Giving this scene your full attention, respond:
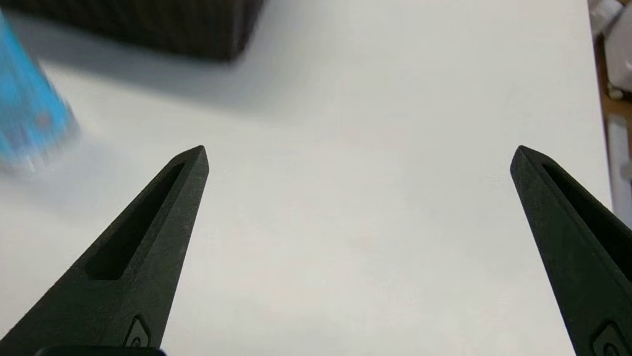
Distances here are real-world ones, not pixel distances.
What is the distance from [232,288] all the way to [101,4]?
0.225 meters

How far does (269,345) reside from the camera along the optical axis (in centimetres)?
24.6

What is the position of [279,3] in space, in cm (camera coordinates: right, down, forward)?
(-3.6, -17.6, 40.0)

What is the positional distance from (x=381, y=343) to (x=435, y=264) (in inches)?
2.74

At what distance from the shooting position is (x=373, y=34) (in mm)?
397

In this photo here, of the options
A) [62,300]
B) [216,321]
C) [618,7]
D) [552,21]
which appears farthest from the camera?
[618,7]

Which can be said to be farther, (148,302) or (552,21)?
(552,21)

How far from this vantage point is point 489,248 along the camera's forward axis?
299 mm

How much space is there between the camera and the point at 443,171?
0.328 meters

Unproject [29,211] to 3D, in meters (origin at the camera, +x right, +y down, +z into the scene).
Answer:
(-0.190, 0.022, 0.266)

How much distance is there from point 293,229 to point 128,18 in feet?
0.651

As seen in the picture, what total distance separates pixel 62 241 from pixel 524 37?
1.543ft

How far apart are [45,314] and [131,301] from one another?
1.4 centimetres

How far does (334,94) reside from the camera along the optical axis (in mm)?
352

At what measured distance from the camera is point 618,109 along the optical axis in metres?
1.432

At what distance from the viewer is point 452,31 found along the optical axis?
0.416m

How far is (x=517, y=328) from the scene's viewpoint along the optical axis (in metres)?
0.272

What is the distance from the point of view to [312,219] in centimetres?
29.1

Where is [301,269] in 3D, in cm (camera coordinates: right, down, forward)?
(-1.0, 6.2, 27.2)

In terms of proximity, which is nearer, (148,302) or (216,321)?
(148,302)

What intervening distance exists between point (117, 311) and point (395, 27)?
1.306 ft

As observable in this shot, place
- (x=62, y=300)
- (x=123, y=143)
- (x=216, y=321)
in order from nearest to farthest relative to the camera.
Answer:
(x=62, y=300) < (x=216, y=321) < (x=123, y=143)

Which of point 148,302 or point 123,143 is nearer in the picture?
point 148,302
